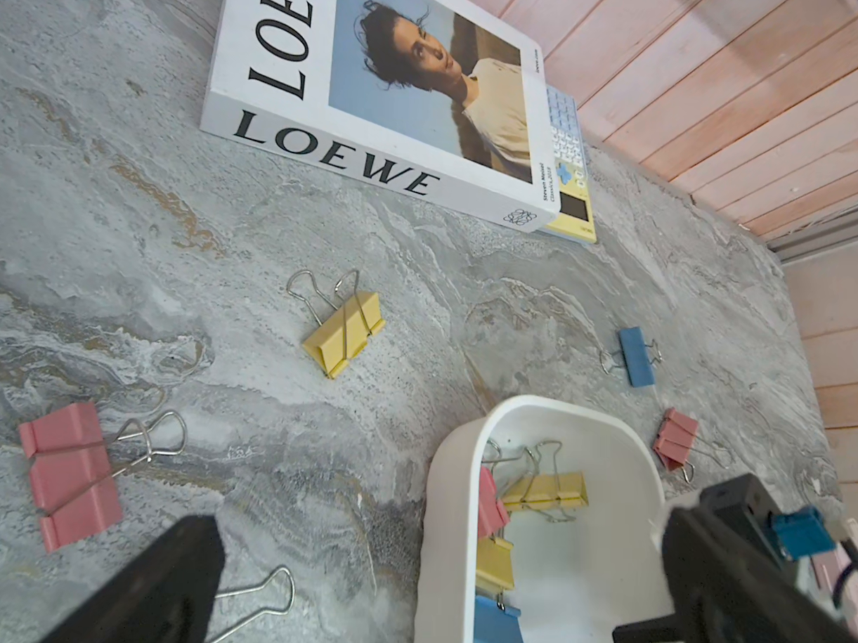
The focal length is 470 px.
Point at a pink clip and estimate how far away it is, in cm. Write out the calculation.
Pixel: (676, 436)
Endpoints: (664, 465), (685, 415)
Size in the image = √((685 − 664)² + (465 − 415)²) = 54 px
Actual size ≈ 4.8 cm
Depth = focal length × actual size ÷ size in the image = 470 × 4.8 ÷ 54 = 41.8 cm
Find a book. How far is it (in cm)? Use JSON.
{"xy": [372, 79], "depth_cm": 31.9}
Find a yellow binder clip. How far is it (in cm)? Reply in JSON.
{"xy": [339, 339], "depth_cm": 27.5}
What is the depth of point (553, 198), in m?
0.39
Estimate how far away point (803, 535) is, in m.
0.19
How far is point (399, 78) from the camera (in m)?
0.33
